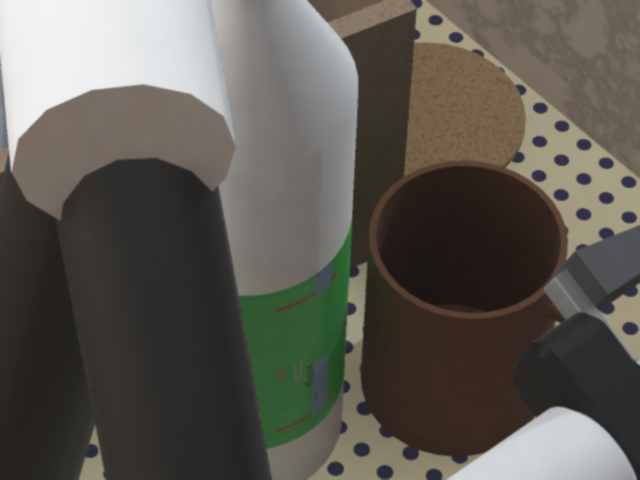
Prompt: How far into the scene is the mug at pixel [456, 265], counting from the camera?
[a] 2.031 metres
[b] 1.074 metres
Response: b

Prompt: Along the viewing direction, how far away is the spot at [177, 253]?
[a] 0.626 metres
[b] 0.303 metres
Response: a

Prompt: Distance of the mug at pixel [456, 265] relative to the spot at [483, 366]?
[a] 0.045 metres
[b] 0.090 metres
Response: b

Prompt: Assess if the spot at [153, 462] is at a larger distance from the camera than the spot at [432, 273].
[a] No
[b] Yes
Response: a

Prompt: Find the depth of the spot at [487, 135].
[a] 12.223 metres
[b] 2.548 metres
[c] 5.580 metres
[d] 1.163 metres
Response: d

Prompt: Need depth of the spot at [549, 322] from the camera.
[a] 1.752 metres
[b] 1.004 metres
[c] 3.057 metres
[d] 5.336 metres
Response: b

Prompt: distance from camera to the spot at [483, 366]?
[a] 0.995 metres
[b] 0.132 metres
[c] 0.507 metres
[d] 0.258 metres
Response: a

